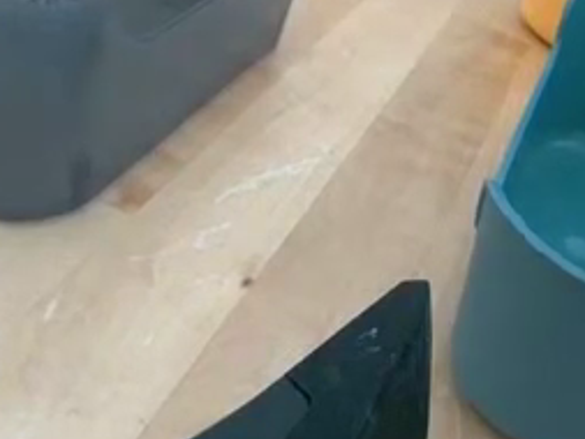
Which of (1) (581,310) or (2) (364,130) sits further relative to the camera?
(2) (364,130)

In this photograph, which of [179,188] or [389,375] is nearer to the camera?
[389,375]

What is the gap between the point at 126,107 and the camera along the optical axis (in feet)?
0.803

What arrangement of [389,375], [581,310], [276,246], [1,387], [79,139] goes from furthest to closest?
[276,246] → [79,139] → [1,387] → [581,310] → [389,375]

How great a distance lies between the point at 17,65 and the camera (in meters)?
0.207

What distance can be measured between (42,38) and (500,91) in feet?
0.781

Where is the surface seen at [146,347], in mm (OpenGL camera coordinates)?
(-38, -35, -219)

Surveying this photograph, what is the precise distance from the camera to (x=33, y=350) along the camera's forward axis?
0.214 meters

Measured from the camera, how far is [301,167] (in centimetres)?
29.1

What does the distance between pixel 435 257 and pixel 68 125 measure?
128mm

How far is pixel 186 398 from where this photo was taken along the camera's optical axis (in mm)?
209

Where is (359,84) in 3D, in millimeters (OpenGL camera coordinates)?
(32, 62, -345)

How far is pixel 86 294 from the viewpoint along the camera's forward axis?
22.9 cm

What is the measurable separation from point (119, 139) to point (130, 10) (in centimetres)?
12.4

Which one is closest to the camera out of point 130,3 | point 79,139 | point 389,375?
point 389,375

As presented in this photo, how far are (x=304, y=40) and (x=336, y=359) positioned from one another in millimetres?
303

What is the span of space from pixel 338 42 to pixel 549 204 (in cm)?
13.5

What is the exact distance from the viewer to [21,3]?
0.195 meters

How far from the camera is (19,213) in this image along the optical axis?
0.250 meters

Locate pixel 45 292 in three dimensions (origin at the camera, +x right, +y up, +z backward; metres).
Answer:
(-0.066, -0.020, -0.227)

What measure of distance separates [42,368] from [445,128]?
0.196 meters

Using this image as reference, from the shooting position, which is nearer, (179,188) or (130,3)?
(179,188)

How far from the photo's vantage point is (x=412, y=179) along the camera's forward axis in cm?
29.9
